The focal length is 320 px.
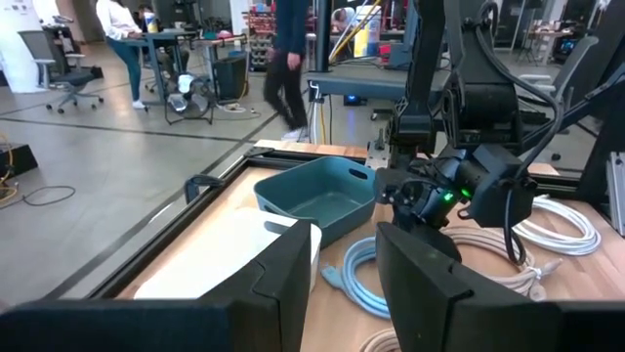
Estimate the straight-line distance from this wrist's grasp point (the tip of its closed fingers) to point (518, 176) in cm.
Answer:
27.3

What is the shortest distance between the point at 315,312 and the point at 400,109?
0.40 metres

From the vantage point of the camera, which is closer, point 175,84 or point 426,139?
point 426,139

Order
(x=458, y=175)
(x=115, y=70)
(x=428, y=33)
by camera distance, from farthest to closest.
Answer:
(x=115, y=70) → (x=428, y=33) → (x=458, y=175)

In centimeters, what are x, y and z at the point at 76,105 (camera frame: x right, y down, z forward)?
(-337.8, -104.2, 442.9)

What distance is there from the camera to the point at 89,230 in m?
1.97

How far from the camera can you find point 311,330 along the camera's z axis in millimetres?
373

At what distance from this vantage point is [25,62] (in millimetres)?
4019

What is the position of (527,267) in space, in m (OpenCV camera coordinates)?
(0.289, 0.120, 0.427)

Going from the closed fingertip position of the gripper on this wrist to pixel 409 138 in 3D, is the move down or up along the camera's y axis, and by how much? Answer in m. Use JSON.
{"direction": "up", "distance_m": 0.097}

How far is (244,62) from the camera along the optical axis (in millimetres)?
4092

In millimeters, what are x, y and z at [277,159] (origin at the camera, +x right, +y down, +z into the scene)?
(-91, -46, 767)

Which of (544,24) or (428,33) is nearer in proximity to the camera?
(428,33)

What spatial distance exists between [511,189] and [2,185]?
3274 mm

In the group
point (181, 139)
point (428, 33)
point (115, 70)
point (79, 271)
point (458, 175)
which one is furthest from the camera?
point (115, 70)

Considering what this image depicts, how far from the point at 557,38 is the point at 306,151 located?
5.04 metres

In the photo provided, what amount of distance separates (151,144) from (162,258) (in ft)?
10.23

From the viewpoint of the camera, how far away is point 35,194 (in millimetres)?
2347

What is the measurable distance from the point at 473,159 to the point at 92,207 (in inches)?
100.27

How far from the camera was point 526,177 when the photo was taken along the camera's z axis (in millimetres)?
311

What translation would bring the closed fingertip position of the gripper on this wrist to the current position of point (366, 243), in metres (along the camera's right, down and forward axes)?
(0.069, 0.082, 0.382)

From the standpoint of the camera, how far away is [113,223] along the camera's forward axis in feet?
6.69

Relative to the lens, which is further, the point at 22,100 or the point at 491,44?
the point at 22,100

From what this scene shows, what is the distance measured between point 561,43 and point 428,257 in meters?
5.61

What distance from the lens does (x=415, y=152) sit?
0.62 m

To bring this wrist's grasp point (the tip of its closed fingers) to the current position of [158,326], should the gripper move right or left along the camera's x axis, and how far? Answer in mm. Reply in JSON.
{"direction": "left", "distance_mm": 28}

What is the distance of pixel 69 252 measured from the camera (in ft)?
5.87
